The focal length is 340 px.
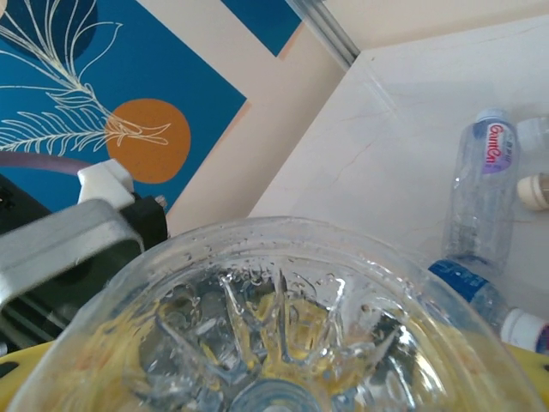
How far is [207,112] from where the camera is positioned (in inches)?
26.58

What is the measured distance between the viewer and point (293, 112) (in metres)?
0.76

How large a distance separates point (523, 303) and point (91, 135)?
65.3cm

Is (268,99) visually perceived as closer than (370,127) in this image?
No

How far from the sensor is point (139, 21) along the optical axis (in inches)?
22.93

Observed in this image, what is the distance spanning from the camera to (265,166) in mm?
764

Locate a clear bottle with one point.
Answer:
(274, 318)

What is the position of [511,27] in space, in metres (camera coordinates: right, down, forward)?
(0.324, -0.242, 0.454)

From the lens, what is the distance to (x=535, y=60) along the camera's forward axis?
401 mm

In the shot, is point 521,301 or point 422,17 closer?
point 521,301

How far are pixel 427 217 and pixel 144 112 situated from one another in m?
0.51

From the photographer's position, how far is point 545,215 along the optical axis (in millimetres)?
309

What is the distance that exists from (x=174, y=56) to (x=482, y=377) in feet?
2.22

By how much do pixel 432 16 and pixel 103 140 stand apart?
0.60m

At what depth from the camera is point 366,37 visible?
69.3 centimetres

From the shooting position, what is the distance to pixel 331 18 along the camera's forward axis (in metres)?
0.71

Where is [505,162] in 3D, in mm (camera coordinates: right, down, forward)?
(222, -41, 318)

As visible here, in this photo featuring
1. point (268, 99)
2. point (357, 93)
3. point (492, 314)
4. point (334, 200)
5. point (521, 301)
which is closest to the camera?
point (492, 314)
